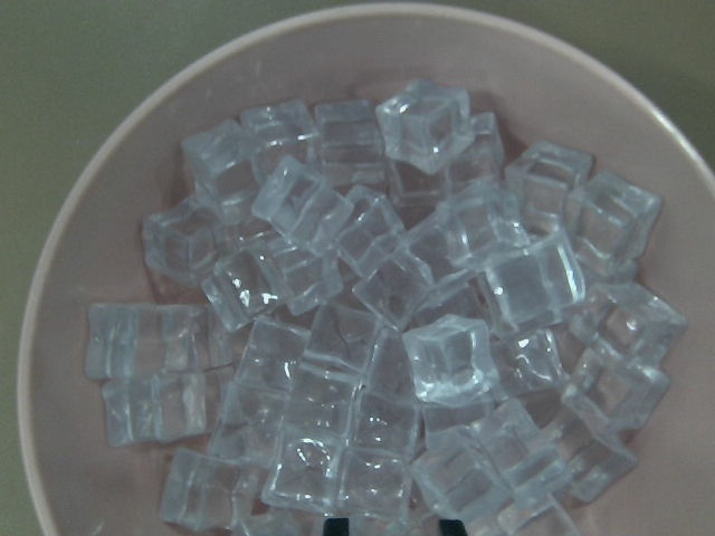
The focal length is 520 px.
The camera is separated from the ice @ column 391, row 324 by 7.5 in.
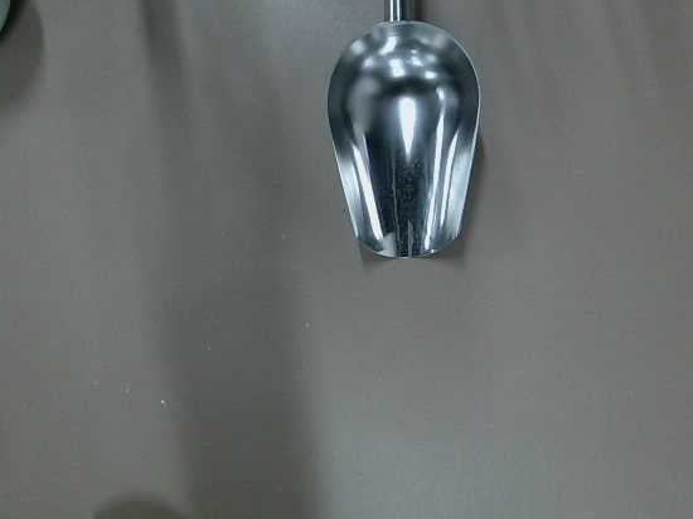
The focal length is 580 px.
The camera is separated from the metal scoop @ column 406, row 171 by 14.7 in.
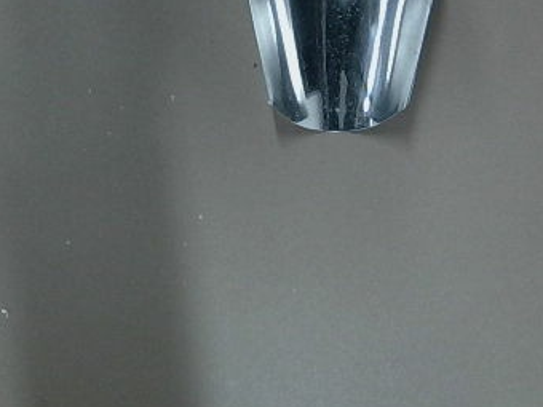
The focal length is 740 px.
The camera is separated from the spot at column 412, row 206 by 15.0 in.
